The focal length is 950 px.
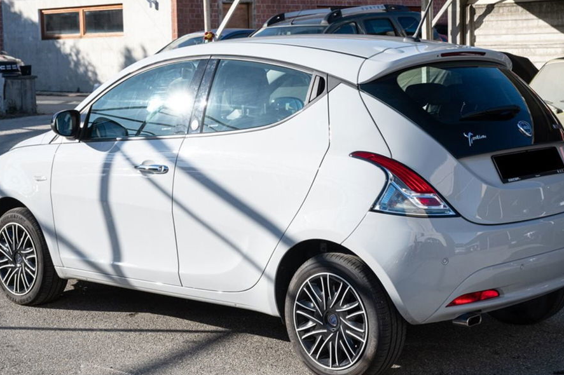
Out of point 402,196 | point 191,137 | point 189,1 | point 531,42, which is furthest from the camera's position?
point 189,1

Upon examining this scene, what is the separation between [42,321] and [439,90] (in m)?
2.97

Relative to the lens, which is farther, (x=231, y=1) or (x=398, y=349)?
(x=231, y=1)

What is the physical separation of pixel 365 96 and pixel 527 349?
5.77ft

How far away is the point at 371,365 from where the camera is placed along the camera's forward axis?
15.4 feet

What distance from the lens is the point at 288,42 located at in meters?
5.38

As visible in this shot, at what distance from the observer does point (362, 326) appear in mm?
4743

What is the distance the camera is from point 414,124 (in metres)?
4.67

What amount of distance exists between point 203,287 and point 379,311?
3.91ft

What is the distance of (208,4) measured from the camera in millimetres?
16355

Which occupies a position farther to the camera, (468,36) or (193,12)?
(193,12)

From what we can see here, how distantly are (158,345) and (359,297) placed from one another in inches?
58.1

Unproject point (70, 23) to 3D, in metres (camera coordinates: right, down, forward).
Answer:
(-6.39, -4.98, 28.91)

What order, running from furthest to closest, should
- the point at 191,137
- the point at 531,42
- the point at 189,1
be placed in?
the point at 189,1, the point at 531,42, the point at 191,137

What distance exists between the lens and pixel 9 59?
24.2 metres

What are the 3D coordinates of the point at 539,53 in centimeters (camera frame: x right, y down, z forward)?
(401, -209, 1483)

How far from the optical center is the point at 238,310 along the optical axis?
6.31 meters

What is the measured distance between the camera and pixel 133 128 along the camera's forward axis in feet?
19.1

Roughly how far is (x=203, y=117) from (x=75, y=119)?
1.06m

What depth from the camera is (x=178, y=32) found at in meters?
25.6

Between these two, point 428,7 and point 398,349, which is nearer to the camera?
point 398,349

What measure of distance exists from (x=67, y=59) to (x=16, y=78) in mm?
9273

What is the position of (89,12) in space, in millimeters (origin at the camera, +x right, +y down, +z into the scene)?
(-5672, -5174, 28206)
